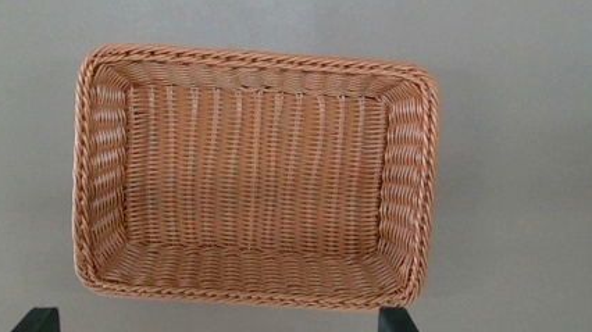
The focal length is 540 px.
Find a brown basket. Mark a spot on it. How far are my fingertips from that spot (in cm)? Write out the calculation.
Where the fingertips would meet: at (220, 319), depth ~ 16.4 cm
Brown basket: at (257, 178), depth ~ 56.7 cm
Forward = object depth - fingertip depth = 56.7 - 16.4 = 40.3 cm
Right of the fingertips ~ 1.4 cm
Down from the fingertips ~ 0.4 cm
Total distance = sqrt(forward**2 + right**2 + down**2) = sqrt(40.3**2 + 1.4**2 + 0.4**2) = 40.3 cm
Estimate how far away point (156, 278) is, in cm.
53.4
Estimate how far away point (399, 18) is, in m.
0.563
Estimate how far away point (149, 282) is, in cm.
52.7
